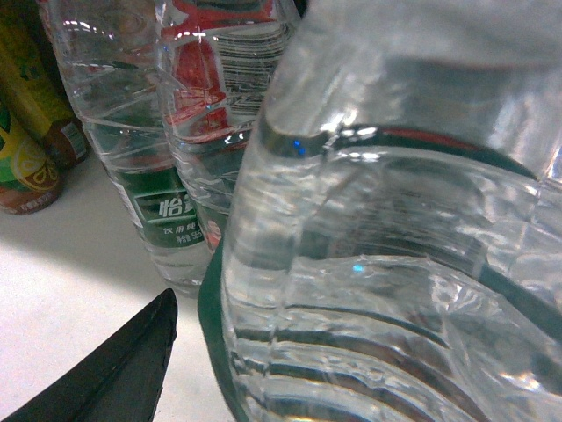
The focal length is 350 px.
Between pixel column 272, row 35 and pixel column 39, row 265, the greater distance from the camera belongs to pixel column 39, row 265.
When pixel column 193, row 181 and pixel column 18, row 259 are compared by distance to the camera, the closer is pixel column 193, row 181.
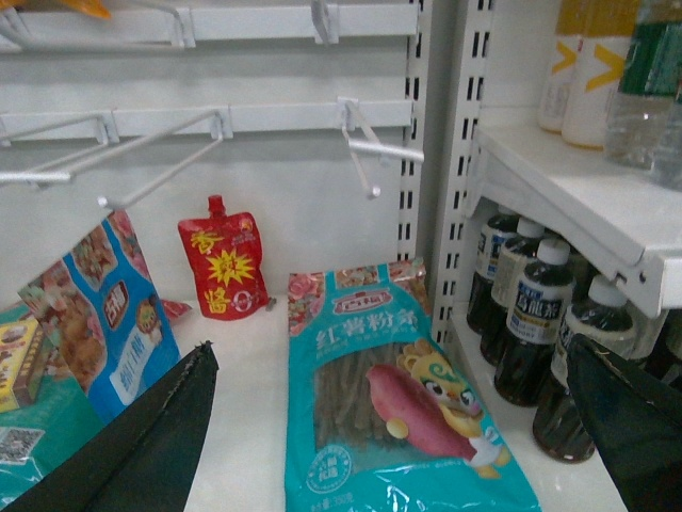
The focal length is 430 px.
Between pixel column 204, row 432 and pixel column 326, row 43, the greater distance from the camera belongs to pixel column 326, row 43.
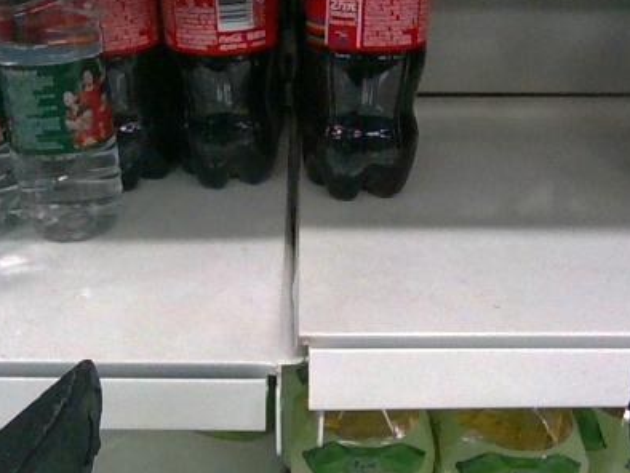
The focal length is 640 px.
Between pixel column 223, row 240 and pixel column 515, row 141, the greater distance from the camera belongs to pixel column 515, row 141.
